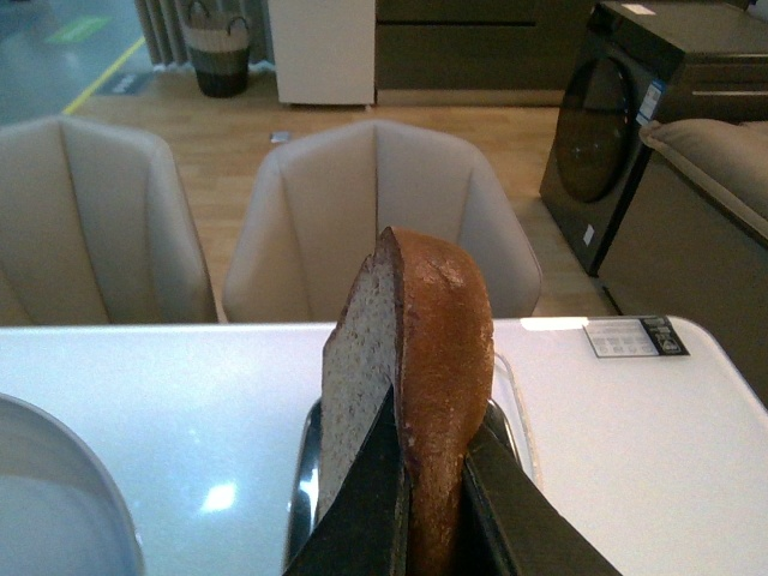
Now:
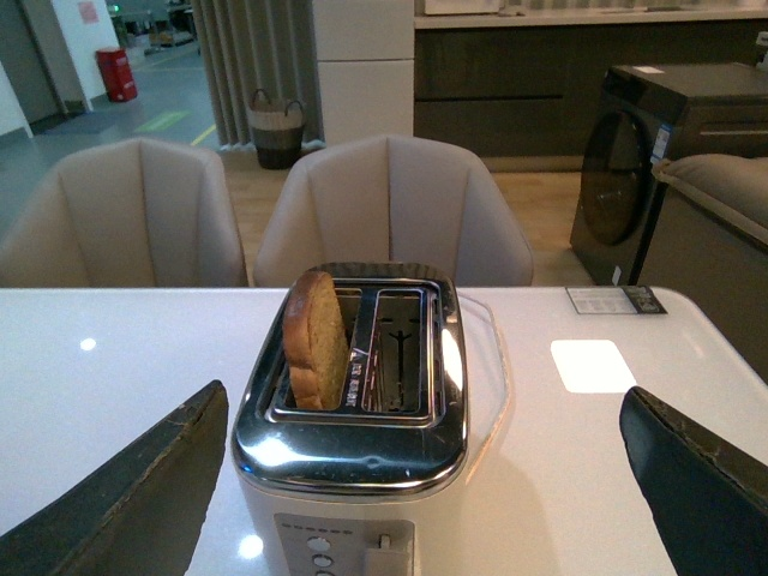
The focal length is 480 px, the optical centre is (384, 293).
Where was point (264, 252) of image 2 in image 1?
[234, 277]
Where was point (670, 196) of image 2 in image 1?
[656, 161]
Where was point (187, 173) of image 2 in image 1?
[128, 167]
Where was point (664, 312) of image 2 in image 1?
[686, 353]
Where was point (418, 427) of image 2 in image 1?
out of view
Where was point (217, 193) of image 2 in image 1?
[169, 195]
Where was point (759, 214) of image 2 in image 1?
[750, 195]
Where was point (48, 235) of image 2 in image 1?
out of view
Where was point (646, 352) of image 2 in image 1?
[673, 410]
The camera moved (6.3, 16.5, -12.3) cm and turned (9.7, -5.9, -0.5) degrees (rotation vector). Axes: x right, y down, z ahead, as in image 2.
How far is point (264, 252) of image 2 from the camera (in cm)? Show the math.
In image 1: (234, 277)
Lens distortion: small
With the camera's turn undone = (234, 277) rotated by (-9.7, 5.9, 0.5) degrees = (286, 357)
Parallax in y = 357 - 252 = 105 px
Pixels from centre = 357 - 293 = 64 px
Depth = (focal length * move down - pixels from centre * move ahead) / parallax = (480 * 16.5 - 64 * (-12.3)) / 105 = (7920 - (-787.2)) / 105 = 8707.2 / 105 = 82.9 cm
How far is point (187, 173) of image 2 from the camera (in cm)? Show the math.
In image 1: (128, 167)
Lens distortion: small
With the camera's turn undone = (128, 167) rotated by (-9.7, 5.9, 0.5) degrees = (195, 253)
Parallax in y = 253 - 173 = 80 px
Pixels from centre = 253 - 293 = -40 px
Depth = (focal length * move down - pixels from centre * move ahead) / parallax = (480 * 16.5 - (-40) * (-12.3)) / 80 = (7920 - 492) / 80 = 7428 / 80 = 92.8 cm
